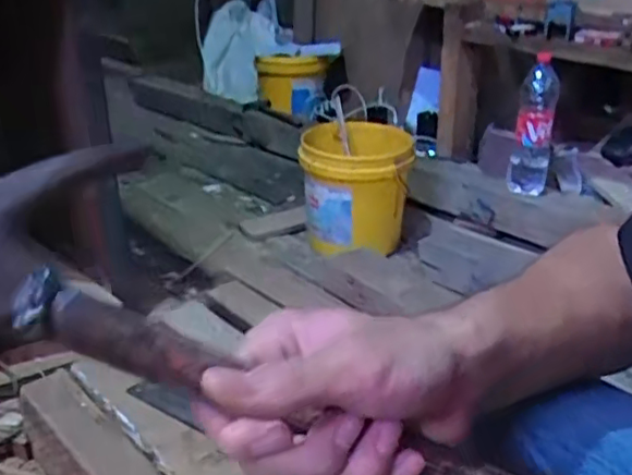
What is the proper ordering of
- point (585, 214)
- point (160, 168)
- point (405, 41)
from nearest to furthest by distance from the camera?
1. point (585, 214)
2. point (160, 168)
3. point (405, 41)

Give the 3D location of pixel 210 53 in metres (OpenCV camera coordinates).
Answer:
(-0.375, -0.654, 2.405)

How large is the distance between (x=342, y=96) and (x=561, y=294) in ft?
6.67

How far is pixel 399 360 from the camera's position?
0.24m

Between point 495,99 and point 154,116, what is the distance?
143.5 cm

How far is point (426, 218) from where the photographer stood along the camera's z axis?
1.67m

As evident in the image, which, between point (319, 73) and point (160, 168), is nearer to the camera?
point (160, 168)

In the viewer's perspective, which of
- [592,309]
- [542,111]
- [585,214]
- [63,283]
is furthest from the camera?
[585,214]

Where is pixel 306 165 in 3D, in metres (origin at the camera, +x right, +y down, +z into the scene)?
(-0.020, -0.159, 1.485)

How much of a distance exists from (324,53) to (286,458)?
2327 mm

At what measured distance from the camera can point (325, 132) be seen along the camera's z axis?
1585mm

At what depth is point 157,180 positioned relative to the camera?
2056mm

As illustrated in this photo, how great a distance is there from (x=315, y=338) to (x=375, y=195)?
1.28m

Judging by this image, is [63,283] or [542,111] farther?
[542,111]

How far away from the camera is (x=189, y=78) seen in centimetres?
261.9

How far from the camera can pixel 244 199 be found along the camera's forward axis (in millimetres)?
1884

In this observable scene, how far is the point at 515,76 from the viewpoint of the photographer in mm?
1730

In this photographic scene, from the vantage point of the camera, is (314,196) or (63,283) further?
(314,196)

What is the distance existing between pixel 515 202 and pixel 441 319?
1.40m

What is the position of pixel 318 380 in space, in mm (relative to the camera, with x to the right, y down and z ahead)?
(1, 48, 228)

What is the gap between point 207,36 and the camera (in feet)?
7.95

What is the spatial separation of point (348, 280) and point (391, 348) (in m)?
1.16

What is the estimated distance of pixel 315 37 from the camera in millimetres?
2437
